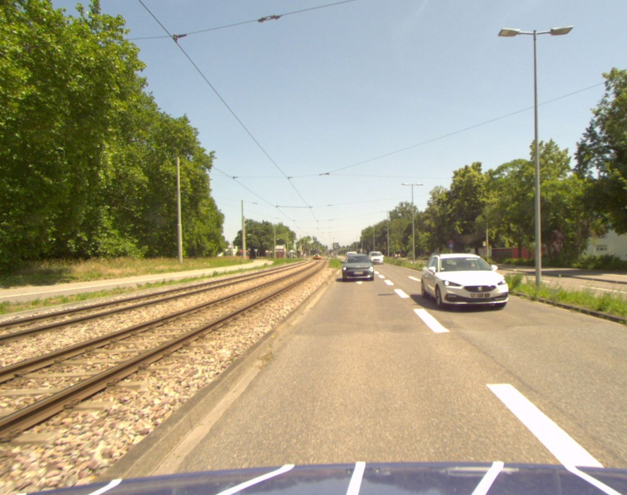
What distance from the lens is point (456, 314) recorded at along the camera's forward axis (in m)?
8.87

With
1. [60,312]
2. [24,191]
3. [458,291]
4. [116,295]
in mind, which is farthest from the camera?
[24,191]

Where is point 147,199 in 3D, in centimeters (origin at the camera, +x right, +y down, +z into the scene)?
(-1853, -534, 4946)

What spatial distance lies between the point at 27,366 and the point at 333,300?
366 inches

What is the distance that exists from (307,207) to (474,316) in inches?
1170

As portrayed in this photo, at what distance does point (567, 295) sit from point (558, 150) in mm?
32536

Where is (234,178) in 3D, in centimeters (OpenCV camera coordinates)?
(-415, -376, 2312)

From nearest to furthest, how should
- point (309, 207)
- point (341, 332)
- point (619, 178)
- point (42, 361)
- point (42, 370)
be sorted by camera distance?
point (42, 370) < point (42, 361) < point (341, 332) < point (619, 178) < point (309, 207)

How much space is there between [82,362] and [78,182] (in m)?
23.4

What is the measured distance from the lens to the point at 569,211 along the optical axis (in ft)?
119

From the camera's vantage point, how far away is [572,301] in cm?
926

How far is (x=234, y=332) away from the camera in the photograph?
832 cm

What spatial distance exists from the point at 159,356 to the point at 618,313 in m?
8.53

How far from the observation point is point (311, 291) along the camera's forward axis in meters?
17.0

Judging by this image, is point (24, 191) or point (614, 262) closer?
point (24, 191)

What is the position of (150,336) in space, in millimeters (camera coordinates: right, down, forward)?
(-3170, 1794, 8546)

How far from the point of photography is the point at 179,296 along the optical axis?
1665 centimetres

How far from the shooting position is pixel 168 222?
45.1 meters

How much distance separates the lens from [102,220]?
38.5 m

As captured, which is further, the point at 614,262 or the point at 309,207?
the point at 309,207

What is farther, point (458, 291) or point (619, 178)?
point (619, 178)

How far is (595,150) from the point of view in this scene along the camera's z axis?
25466 mm

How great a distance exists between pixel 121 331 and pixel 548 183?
36030 millimetres
